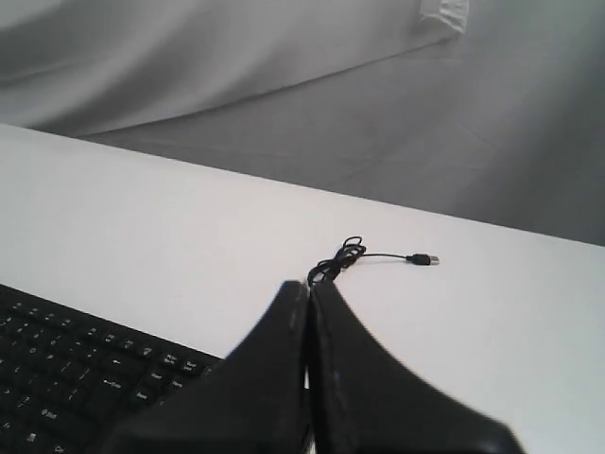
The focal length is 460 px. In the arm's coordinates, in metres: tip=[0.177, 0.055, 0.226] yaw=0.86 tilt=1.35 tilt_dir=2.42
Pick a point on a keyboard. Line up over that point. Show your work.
Keyboard: pixel (78, 373)
Spot straight below the gripper: below the image
Gap right in the image ≈ -0.162 m
Gap up in the image ≈ 0.161 m
Image right, in the arm's axes = (cos(yaw), sin(yaw)) = (cos(0.86), sin(0.86)) = (0.652, 0.758)
Image up, in the arm's axes = (-sin(yaw), cos(yaw)) = (-0.758, 0.652)
Move = gap right × image right + gap up × image up = -0.162 × (0.652, 0.758) + 0.161 × (-0.758, 0.652) = (-0.228, -0.018) m
Target = tip + move = (0.177, 0.055) + (-0.228, -0.018) = (-0.051, 0.037) m
Length of the move = √((-0.228)² + (-0.018)²) = 0.229 m
Already lined up (within 0.02 m)? 0.229 ≥ 0.02, so no
